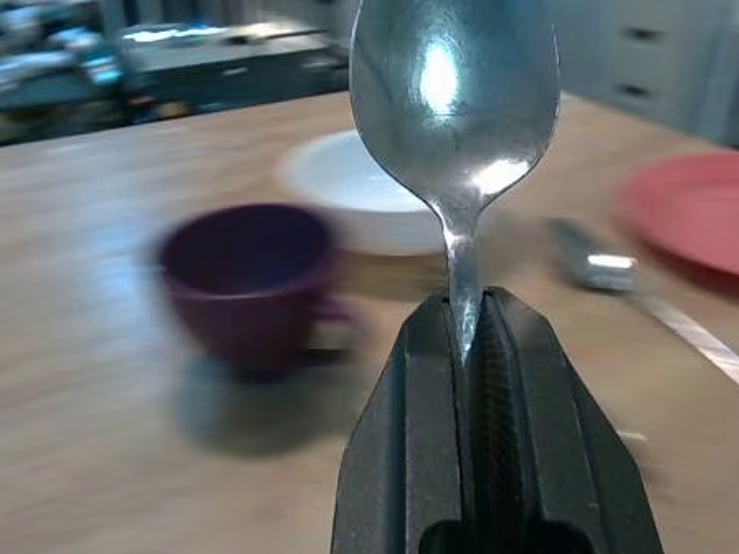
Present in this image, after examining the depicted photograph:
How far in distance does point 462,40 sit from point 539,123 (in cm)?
2.1

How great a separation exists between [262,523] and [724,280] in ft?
0.909

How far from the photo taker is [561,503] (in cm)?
6.6

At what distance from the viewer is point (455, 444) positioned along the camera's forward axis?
0.237 feet

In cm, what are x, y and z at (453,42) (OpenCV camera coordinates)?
(1.6, -4.3, 12.0)

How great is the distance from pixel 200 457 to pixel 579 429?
0.727ft

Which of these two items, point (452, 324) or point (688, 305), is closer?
point (452, 324)

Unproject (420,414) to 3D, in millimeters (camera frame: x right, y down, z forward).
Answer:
(6, 15, 76)

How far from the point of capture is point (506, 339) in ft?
0.279

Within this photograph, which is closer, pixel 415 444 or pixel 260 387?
pixel 415 444

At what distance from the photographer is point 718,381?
0.293 metres

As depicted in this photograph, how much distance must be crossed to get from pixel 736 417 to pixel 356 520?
10.15 inches

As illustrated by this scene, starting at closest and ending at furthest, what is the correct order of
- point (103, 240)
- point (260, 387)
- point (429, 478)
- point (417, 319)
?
point (429, 478) < point (417, 319) < point (260, 387) < point (103, 240)

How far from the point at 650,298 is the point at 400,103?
0.892 feet

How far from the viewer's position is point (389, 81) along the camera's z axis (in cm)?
12.2

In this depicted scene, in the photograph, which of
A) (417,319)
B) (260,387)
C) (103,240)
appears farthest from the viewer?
(103,240)

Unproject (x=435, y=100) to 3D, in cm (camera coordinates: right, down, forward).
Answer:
(1.2, -3.2, 12.0)

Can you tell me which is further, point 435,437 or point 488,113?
point 488,113

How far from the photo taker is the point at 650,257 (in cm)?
38.5

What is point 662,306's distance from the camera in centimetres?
34.3

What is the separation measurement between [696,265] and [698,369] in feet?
0.323

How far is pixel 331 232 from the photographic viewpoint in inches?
11.98

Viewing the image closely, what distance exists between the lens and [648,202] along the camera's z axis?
430 millimetres
